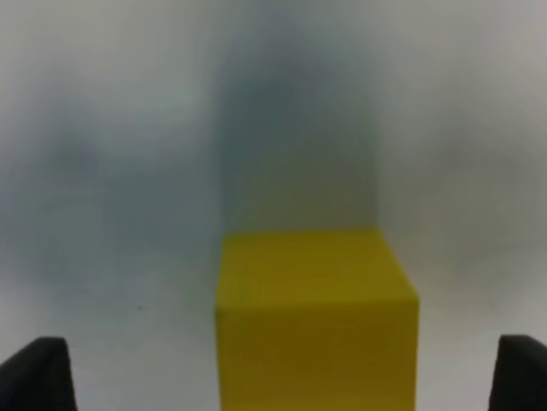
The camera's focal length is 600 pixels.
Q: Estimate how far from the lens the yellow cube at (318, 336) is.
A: around 11.5 centimeters
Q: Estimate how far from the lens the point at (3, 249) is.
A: around 15.0 centimeters
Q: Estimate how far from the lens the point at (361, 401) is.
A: around 12.0 centimeters
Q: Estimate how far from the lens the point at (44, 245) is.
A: around 15.0 centimeters
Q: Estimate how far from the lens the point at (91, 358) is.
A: around 16.2 centimeters
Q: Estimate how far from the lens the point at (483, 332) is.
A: around 16.5 centimeters
